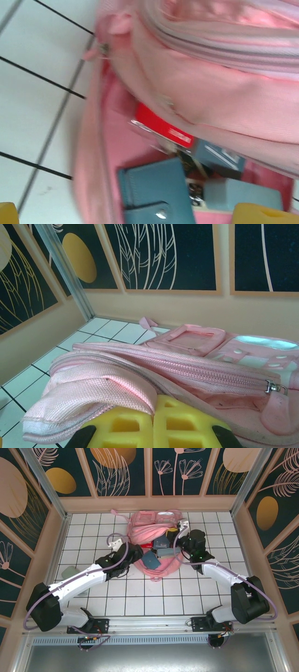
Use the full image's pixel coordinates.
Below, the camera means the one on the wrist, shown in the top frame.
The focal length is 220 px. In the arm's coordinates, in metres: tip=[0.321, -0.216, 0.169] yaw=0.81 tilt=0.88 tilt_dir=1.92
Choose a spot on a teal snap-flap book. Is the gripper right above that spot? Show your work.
Teal snap-flap book: at (159, 207)
Going straight down, the gripper lands at: (51, 205)
Gap right in the picture ≈ 0.103 m
Gap up in the picture ≈ -0.001 m
Picture right, in the arm's axes = (cos(yaw), sin(yaw)) = (cos(0.81), sin(0.81)) = (0.689, 0.724)
Picture up, in the arm's axes = (-sin(yaw), cos(yaw)) = (-0.724, 0.689)
Move = gap right * picture right + gap up * picture up = 0.103 * (0.689, 0.724) + (-0.001) * (-0.724, 0.689) = (0.072, 0.074) m
Target = tip + move = (0.321, -0.216) + (0.072, 0.074) = (0.393, -0.142) m
Distance to move = sqrt(0.072^2 + 0.074^2) = 0.103 m
Lined up (within 0.02 m)? 0.103 >= 0.02, so no
